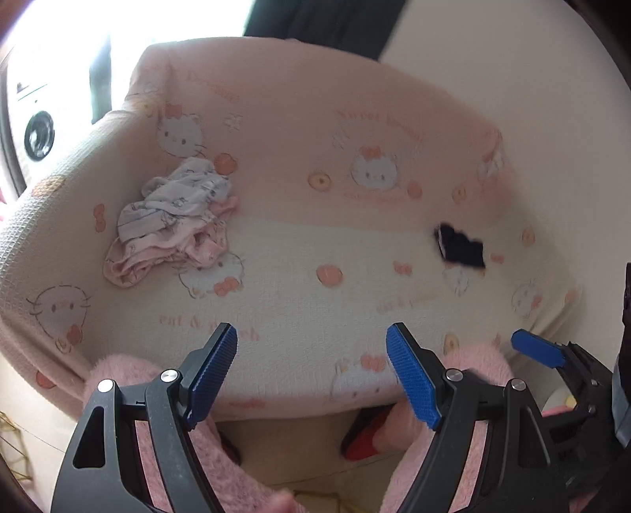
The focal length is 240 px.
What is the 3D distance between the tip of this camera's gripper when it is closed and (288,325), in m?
0.255

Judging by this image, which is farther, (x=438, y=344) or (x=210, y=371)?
(x=438, y=344)

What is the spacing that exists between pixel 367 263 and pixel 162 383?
1.550 feet

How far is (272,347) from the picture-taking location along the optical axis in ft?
1.125

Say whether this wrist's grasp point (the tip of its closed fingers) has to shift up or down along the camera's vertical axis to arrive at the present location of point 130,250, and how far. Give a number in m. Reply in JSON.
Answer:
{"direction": "up", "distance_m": 0.056}

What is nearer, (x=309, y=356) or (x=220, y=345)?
(x=220, y=345)

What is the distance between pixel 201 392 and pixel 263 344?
28.6 cm

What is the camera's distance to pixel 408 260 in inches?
21.27

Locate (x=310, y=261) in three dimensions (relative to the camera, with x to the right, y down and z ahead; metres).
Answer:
(-0.003, -0.002, 0.470)

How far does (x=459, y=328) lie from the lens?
440 millimetres

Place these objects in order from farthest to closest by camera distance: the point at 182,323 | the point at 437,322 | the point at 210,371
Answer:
the point at 437,322 > the point at 182,323 > the point at 210,371

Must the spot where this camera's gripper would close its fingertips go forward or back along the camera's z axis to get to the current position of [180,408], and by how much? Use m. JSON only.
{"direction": "back", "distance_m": 0.072}

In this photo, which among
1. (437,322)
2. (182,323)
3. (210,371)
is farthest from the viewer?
(437,322)

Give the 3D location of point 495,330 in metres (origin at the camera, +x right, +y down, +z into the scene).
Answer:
(0.445, 0.164, 0.449)

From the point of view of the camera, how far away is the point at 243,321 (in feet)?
1.173

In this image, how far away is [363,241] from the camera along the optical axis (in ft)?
1.784

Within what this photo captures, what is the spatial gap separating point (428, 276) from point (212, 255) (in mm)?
467

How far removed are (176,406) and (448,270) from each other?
0.629 m

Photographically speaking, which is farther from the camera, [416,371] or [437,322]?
[437,322]

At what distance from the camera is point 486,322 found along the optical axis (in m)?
0.462

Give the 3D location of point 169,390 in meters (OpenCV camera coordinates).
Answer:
(-0.048, 0.042, 0.062)

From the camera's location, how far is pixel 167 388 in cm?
6.2

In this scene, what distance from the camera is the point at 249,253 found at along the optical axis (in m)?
0.449

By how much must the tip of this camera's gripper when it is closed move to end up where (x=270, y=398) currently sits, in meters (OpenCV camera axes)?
(-0.060, 0.159, 0.173)

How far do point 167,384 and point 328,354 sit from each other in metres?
0.319

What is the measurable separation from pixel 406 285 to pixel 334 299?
17.2cm

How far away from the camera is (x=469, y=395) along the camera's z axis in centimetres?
5.8
